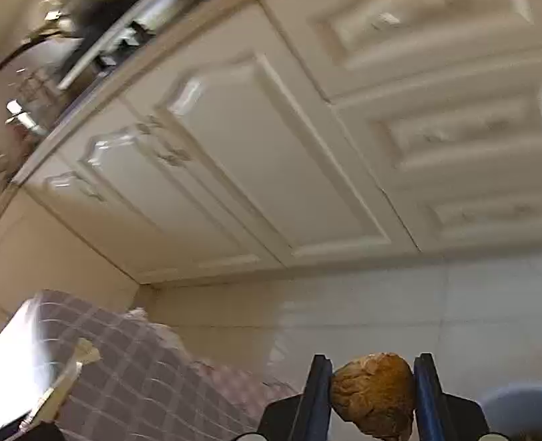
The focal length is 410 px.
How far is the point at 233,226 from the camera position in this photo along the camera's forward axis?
108.8 centimetres

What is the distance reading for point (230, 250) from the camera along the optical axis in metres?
1.200

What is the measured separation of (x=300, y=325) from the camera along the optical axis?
1112 millimetres

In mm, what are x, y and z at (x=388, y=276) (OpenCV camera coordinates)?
(302, 144, 1033)

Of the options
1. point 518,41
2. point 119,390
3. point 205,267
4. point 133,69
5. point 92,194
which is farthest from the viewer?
point 205,267

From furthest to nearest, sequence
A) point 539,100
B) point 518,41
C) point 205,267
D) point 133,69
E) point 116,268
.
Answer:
point 116,268
point 205,267
point 133,69
point 539,100
point 518,41

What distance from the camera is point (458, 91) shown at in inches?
21.97

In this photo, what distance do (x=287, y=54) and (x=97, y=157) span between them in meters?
0.642

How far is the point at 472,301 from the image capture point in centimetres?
83.6

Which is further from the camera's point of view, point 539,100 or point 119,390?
point 539,100

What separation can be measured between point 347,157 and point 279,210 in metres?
0.259

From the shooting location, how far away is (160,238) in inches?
50.55

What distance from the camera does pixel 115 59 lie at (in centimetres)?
88.7

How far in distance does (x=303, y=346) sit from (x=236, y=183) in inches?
18.27

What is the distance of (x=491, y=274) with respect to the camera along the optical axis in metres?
0.847

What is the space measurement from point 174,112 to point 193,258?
618 millimetres

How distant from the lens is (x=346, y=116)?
68.2 centimetres

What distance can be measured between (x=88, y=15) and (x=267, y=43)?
0.656 metres

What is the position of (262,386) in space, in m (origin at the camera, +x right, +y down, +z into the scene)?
(-0.020, 0.237, 0.567)

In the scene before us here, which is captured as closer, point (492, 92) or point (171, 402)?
point (171, 402)

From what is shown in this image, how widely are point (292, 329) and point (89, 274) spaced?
872mm

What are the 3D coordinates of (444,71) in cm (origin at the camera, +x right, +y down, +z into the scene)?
(24.2, -22.7, 54.3)

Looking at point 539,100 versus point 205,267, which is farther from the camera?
point 205,267
